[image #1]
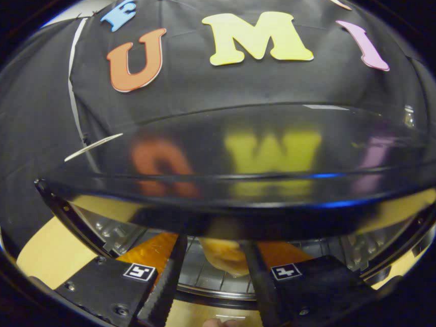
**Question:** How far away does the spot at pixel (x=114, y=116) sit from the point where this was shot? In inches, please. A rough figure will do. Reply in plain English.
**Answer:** 24 inches.

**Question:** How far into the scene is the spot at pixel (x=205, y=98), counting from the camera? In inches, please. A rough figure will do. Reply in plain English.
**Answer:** 20 inches.

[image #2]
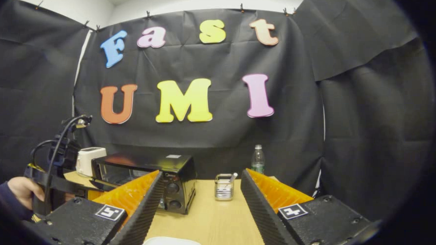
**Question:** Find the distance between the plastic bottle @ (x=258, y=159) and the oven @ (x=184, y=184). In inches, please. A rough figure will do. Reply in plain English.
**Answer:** That's roughly 14 inches.

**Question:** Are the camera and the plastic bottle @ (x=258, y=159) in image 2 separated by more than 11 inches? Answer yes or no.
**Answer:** yes

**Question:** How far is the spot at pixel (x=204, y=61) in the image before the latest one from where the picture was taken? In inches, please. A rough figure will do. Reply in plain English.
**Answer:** The camera is 18 inches from the spot at pixel (x=204, y=61) in the image before the latest one.

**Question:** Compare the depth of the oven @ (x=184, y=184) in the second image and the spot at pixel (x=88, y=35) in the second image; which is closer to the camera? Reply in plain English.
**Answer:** The oven @ (x=184, y=184) in the second image is nearer the lens.

